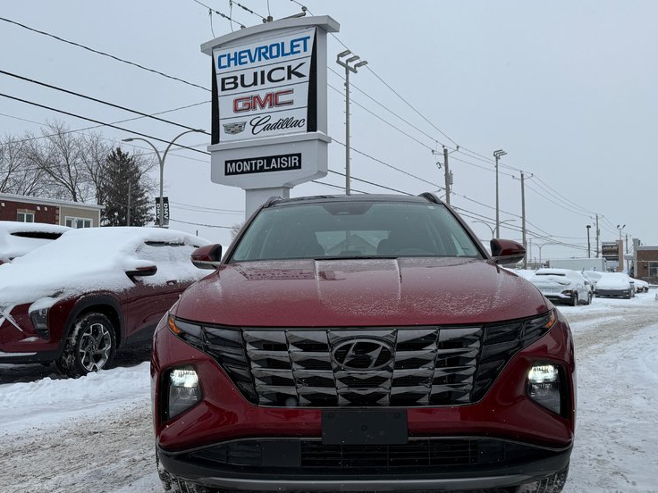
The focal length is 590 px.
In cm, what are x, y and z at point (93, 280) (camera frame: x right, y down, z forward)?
(-244, 36, 611)

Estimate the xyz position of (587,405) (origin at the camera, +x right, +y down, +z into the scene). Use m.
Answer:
(2.10, 1.30, 4.82)

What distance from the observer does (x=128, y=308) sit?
646cm

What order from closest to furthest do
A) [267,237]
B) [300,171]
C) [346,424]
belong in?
[346,424] → [267,237] → [300,171]

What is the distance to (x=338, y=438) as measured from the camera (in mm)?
2158

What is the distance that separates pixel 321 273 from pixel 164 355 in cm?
80

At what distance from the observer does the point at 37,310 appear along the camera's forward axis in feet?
18.3

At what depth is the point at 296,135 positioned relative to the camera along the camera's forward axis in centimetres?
1329

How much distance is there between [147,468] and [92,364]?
10.1 ft

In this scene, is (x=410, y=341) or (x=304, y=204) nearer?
(x=410, y=341)

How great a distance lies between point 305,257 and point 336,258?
25 cm

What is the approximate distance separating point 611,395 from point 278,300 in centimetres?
409

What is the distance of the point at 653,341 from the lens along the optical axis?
364 inches

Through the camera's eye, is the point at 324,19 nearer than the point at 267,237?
No

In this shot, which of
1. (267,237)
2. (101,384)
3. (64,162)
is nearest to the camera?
(267,237)

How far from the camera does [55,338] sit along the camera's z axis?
5641 mm

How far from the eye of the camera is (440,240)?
3655 millimetres

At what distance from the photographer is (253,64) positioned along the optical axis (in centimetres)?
1429

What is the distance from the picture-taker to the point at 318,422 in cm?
217

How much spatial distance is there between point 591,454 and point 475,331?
1881 mm

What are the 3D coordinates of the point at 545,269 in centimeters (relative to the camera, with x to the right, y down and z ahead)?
(761, 80, 2079)

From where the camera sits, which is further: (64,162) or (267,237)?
(64,162)

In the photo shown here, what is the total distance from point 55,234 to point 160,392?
27.3ft
